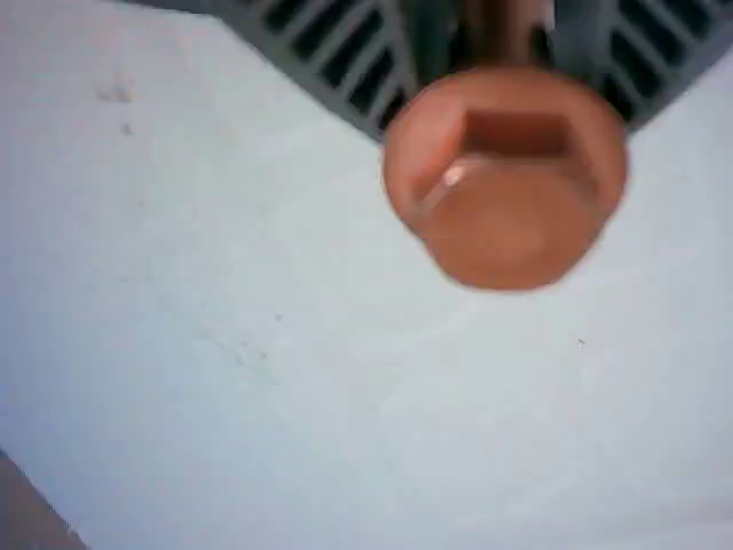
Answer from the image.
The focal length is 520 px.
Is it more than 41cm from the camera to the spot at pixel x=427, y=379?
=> No
